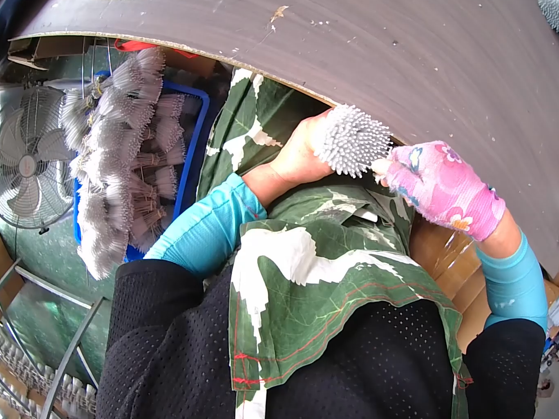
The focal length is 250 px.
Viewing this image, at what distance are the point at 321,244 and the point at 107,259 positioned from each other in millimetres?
671

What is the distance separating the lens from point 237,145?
0.338 m

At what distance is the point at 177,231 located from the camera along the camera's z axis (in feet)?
0.914

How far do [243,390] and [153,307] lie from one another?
4.77 inches

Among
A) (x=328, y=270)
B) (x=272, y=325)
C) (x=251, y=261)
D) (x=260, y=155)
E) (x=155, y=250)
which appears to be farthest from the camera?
(x=260, y=155)

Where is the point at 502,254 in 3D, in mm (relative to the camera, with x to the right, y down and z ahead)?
(201, 37, 158)

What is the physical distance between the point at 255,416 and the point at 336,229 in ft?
0.623

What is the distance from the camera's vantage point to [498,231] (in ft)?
0.499

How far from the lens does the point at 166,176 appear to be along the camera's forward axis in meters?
0.678

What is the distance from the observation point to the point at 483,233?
0.160m

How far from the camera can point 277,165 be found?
0.309 m

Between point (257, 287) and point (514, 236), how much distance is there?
0.750ft

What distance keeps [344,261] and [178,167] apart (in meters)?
0.619

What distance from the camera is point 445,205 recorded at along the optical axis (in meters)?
0.176

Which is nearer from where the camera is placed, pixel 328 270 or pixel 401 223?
pixel 328 270

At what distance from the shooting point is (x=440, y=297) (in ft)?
0.428

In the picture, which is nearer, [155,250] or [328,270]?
[328,270]

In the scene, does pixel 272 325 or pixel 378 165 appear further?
pixel 378 165

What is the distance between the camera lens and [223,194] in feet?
0.983

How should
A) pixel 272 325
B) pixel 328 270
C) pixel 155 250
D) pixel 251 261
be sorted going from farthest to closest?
1. pixel 155 250
2. pixel 328 270
3. pixel 251 261
4. pixel 272 325

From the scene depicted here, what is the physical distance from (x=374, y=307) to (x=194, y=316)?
0.150m

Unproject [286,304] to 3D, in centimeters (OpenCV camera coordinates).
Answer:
(0.4, 6.9, 17.5)

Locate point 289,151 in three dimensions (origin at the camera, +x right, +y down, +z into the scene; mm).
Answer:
(12, -72, 306)
